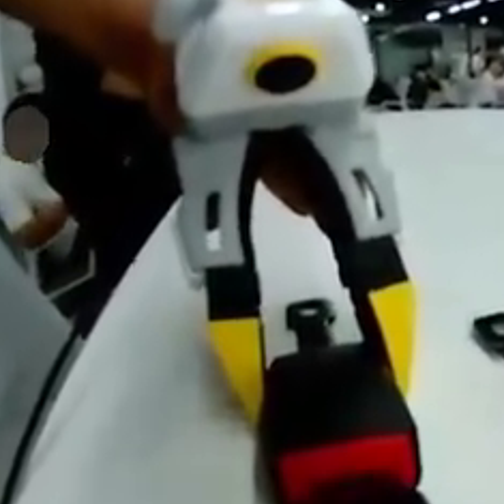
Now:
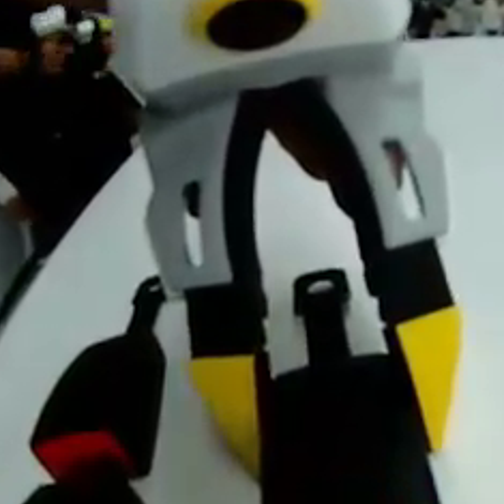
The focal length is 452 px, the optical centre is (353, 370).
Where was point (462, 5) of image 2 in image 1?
[457, 77]
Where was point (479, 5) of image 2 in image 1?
[474, 77]
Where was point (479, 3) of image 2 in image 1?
[473, 75]
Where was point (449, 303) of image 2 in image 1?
moved
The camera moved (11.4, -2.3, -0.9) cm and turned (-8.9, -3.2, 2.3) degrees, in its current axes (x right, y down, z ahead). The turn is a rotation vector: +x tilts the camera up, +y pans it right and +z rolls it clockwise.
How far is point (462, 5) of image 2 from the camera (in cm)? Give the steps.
Match in image 1: (457, 77)
Lens distortion: too large to triangulate
Estimated depth ≈ 369.1 cm
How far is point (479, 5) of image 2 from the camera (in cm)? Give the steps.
Match in image 1: (474, 77)
Lens distortion: too large to triangulate
Estimated depth ≈ 364.2 cm
